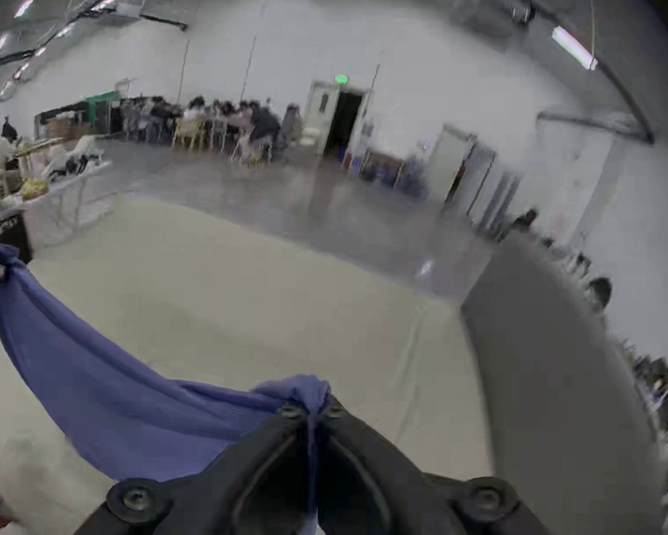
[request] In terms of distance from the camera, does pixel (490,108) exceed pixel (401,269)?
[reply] Yes.
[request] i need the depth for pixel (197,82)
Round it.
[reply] Approx. 5.5 m.
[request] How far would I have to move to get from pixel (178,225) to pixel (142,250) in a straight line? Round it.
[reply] Approx. 0.3 m.
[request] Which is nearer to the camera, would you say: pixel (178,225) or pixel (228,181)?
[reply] Pixel (178,225).
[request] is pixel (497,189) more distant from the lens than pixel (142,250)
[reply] Yes.
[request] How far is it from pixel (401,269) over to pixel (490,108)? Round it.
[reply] Approx. 5.7 m.
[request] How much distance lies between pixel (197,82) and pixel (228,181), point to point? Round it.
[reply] Approx. 5.6 m.
